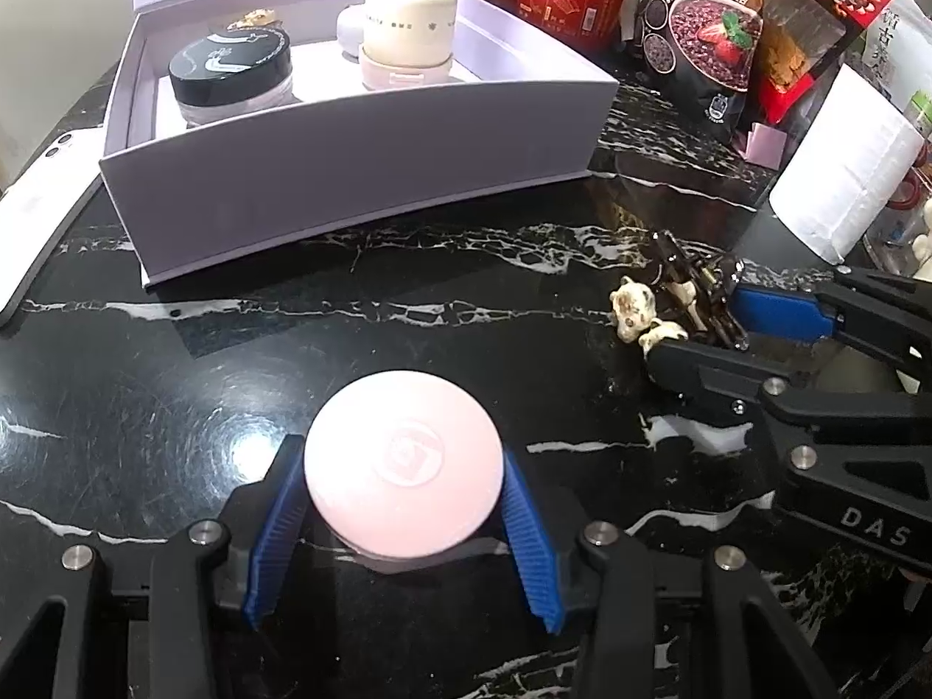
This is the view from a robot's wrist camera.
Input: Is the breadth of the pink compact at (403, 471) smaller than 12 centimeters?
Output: Yes.
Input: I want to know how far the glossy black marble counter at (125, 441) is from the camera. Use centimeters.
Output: 12.3 centimeters.
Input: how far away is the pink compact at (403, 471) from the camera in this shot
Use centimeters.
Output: 10.5 centimeters.
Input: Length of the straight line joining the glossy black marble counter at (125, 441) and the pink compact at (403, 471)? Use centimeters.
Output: 9.2 centimeters.
